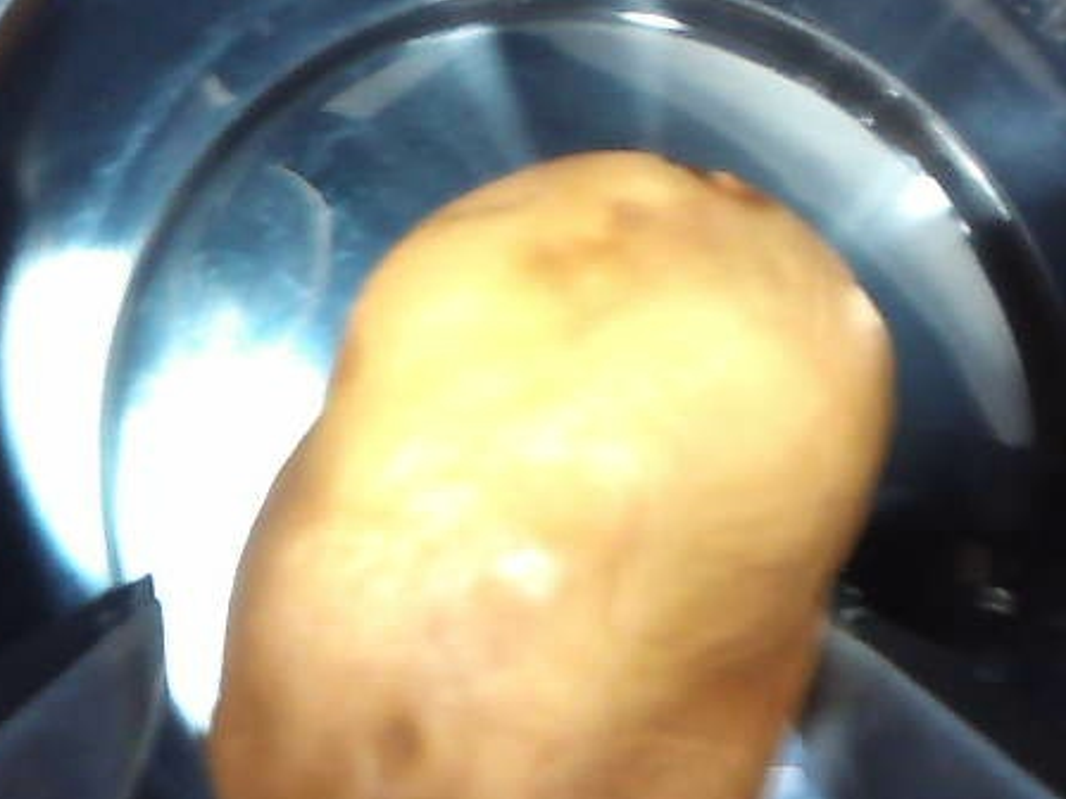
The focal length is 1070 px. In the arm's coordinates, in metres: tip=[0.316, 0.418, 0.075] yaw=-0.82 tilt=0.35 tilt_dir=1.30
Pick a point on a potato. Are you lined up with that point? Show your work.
Potato: pixel (550, 540)
Spot straight below the gripper: (477, 600)
Gap right in the image ≈ 0.014 m
Gap up in the image ≈ 0.017 m
Image right, in the arm's axes = (cos(yaw), sin(yaw)) = (cos(-0.82), sin(-0.82)) = (0.682, -0.731)
Image up, in the arm's axes = (-sin(yaw), cos(yaw)) = (0.731, 0.682)
Move = gap right × image right + gap up × image up = 0.014 × (0.682, -0.731) + 0.017 × (0.731, 0.682) = (0.022, 0.001) m
Target = tip + move = (0.316, 0.418) + (0.022, 0.001) = (0.338, 0.419) m
Length of the move = √(0.022² + 0.001²) = 0.022 m
Lined up (within 0.02 m)? 0.022 ≥ 0.02, so no
